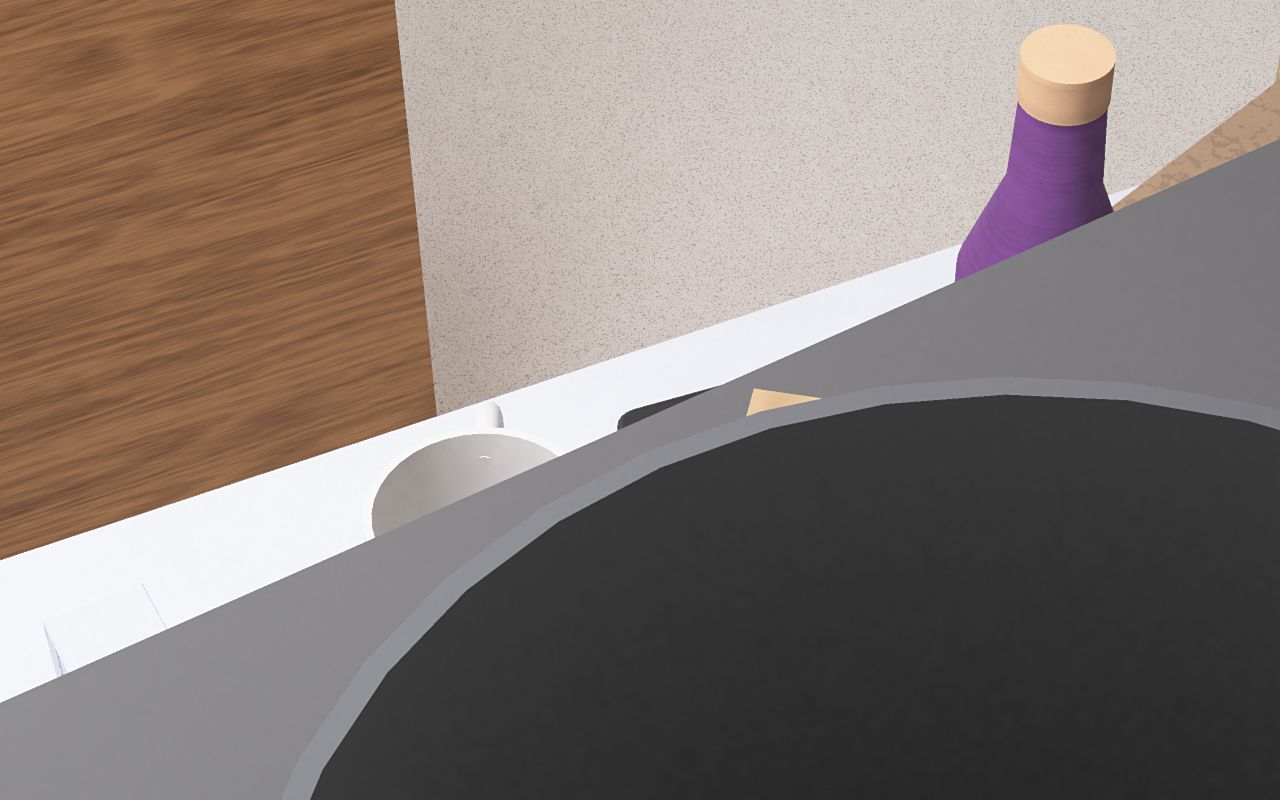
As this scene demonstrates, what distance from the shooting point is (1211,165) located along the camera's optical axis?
1080 mm

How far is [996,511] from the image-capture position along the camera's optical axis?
35.6 cm

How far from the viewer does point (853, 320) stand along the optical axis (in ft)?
3.809

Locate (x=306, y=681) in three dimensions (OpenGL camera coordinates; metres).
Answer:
(-0.050, -0.043, -0.436)

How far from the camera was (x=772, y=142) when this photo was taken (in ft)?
8.178

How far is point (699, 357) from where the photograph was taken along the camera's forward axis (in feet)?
3.766

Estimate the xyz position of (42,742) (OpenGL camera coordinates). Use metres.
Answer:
(-0.089, -0.051, -0.429)

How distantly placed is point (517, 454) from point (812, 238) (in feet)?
4.640

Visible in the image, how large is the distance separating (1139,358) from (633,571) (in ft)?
0.534

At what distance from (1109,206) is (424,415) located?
3.339 feet

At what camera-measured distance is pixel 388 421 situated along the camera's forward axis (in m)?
1.913

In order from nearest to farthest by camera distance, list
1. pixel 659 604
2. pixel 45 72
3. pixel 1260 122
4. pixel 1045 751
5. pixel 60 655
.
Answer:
pixel 659 604 → pixel 1045 751 → pixel 60 655 → pixel 1260 122 → pixel 45 72

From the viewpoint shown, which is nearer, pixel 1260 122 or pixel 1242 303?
pixel 1242 303

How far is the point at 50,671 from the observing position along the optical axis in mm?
1042

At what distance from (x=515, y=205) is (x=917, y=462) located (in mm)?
2105

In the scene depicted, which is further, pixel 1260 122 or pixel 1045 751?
pixel 1260 122

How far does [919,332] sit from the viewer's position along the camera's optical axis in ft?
1.594

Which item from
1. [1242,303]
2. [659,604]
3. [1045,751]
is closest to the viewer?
[659,604]

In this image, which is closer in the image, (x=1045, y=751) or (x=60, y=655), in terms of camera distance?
(x=1045, y=751)

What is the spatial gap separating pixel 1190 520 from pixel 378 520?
0.664m

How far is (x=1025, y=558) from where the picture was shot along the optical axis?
0.362 meters

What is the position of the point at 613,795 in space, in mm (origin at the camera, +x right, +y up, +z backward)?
(-3, -51, -369)
